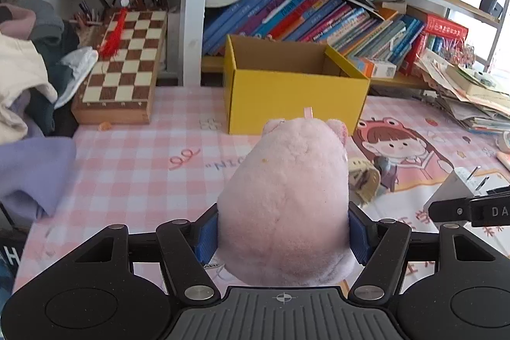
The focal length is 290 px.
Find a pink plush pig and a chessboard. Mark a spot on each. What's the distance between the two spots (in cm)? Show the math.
Pink plush pig: pixel (283, 228), depth ~ 11.5 cm
Chessboard: pixel (117, 91), depth ~ 43.4 cm
Difference across the image ~ 31.0 cm
Depth difference = 43.4 - 11.5 = 31.9 cm
Straight-line distance = sqrt(difference across the image**2 + depth difference**2) = sqrt(31.0**2 + 31.9**2) = 44.5 cm
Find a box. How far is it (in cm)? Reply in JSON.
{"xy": [270, 79], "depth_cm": 44.2}
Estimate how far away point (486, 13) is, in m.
0.701
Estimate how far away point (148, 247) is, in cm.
8.6
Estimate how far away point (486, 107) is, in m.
0.633
